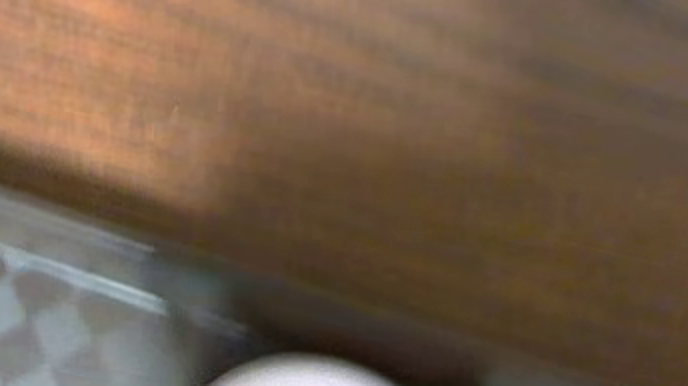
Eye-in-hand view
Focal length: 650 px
how far away is pixel x=429, y=271 from pixel x=13, y=11
(in cm) Round it.
14 cm
How far from the camera would you say pixel x=13, y=11 is? (in cm) Round it.
18 cm
Estimate the distance that separates pixel x=553, y=141 and pixel x=185, y=49. (in cm) Round it.
10 cm
Can you tell how far pixel x=185, y=49 is from the camera? (in cm) Round it.
18 cm
What depth does the camera see pixel x=387, y=209 at? (in cm) Round it.
17 cm
Range to pixel x=555, y=287? (in cm) Round it.
17 cm
Looking at this photo, is pixel x=553, y=141 farther from the camera than pixel x=25, y=213?
yes
